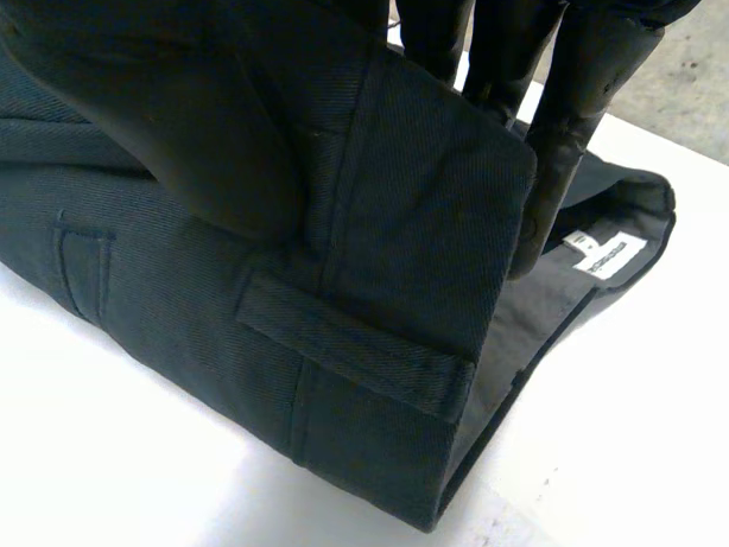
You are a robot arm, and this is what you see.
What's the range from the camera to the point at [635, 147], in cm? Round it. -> 49 cm.
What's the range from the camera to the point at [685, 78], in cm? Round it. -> 50 cm, roughly.
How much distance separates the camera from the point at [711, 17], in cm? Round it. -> Maybe 47 cm.
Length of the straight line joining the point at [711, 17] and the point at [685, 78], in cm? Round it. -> Around 6 cm.
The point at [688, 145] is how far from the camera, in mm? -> 526 mm.
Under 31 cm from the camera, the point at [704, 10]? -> no
